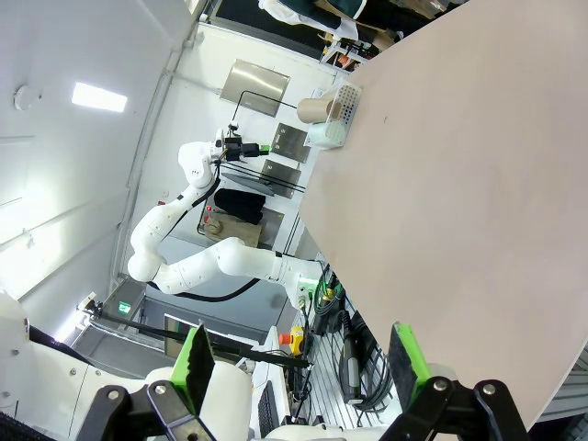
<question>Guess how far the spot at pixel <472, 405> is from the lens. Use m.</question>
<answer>The depth is 0.08 meters.</answer>
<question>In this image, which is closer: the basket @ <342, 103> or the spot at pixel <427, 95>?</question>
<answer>That would be the spot at pixel <427, 95>.</answer>
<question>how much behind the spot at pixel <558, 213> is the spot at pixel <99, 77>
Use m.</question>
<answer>2.15 meters.</answer>
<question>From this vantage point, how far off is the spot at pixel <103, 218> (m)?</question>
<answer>Estimated at 3.46 meters.</answer>
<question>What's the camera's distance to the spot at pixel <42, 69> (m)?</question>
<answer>The camera is 1.61 meters from the spot at pixel <42, 69>.</answer>
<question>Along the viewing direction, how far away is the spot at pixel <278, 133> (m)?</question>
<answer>It's about 4.28 meters away.</answer>
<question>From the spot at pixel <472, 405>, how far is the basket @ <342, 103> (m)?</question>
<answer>My estimate is 0.97 meters.</answer>
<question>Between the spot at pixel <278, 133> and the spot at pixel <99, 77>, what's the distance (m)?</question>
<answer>Straight line: 2.43 meters.</answer>
